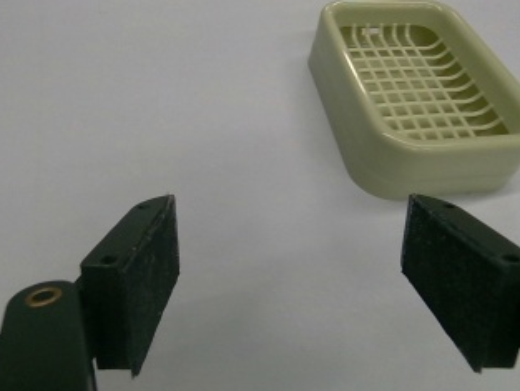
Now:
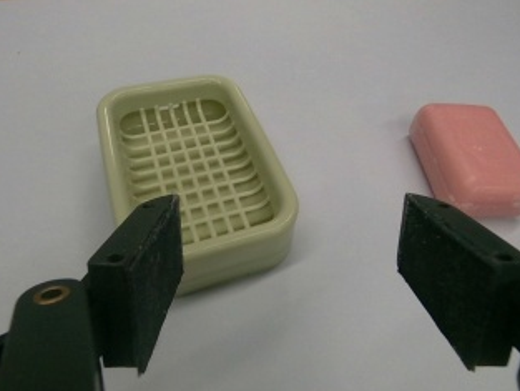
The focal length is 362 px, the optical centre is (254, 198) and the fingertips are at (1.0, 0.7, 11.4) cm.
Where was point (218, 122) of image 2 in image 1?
[428, 48]
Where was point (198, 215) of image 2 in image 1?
[423, 126]
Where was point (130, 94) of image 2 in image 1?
[349, 5]
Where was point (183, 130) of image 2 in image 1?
[394, 51]
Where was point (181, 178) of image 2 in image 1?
[403, 91]
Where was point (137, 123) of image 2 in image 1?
[349, 39]
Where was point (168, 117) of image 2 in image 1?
[377, 37]
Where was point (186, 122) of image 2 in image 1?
[396, 44]
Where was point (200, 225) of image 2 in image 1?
[428, 133]
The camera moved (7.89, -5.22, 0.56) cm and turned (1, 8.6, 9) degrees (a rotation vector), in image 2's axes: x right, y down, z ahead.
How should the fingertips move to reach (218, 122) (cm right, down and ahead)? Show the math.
Same point in image 1: (428, 48)
Lens distortion: small
Without the rotation = (428, 48) rotated by (-1, -8.6, -9) degrees = (341, 43)
Parallax in x = 341 - 218 = 123 px
Pixels from centre = 341 - 254 = 87 px
Depth = (focal length * move right - pixels from centre * move ahead) / parallax = (362 * 7.89 - 87 * 0.56) / 123 = (2856.18 - 48.72) / 123 = 2807.46 / 123 = 22.8 cm
Right of the camera = (x - centre x) * depth / focal length = (218 - 254) * 22.8 / 362 = -2.3 cm
Down from the camera = (y - centre y) * depth / focal length = (122 - 198) * 22.8 / 362 = -4.8 cm
Offset = (right, down, depth) - fingertips = (-2.3, -4.8, 22.8) - (1.0, 0.7, 11.4) = (-3.3, -5.5, 11.4) cm
Is that point where the fingertips would close? no
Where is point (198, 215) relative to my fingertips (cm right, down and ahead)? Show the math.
Same point in image 1: (423, 126)
Lens distortion: small
Without the rotation = (423, 126) rotated by (-1, -8.6, -9) degrees = (349, 116)
Parallax in x = 349 - 198 = 151 px
Pixels from centre = 349 - 254 = 95 px
Depth = (focal length * move right - pixels from centre * move ahead) / parallax = (362 * 7.89 - 95 * 0.56) / 151 = (2856.18 - 53.2) / 151 = 2802.98 / 151 = 18.6 cm
Right of the camera = (x - centre x) * depth / focal length = (198 - 254) * 18.6 / 362 = -2.9 cm
Down from the camera = (y - centre y) * depth / focal length = (215 - 198) * 18.6 / 362 = 0.9 cm
Offset = (right, down, depth) - fingertips = (-2.9, 0.9, 18.6) - (1.0, 0.7, 11.4) = (-3.9, 0.2, 7.2) cm
Is that point where the fingertips would close? no
